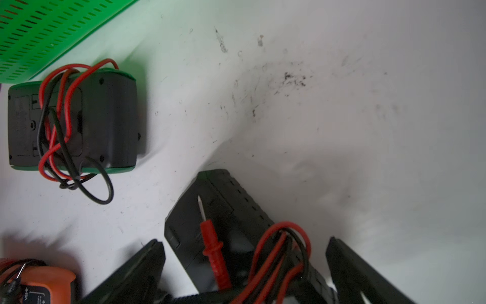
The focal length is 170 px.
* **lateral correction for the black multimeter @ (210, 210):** Left.
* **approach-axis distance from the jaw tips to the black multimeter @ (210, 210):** 1.4 centimetres.
